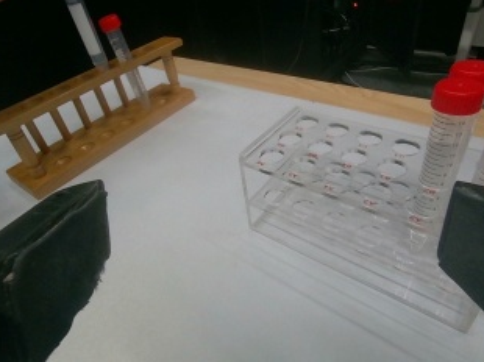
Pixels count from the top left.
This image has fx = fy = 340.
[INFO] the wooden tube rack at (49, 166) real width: 3 in
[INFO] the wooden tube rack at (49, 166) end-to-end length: 9 in
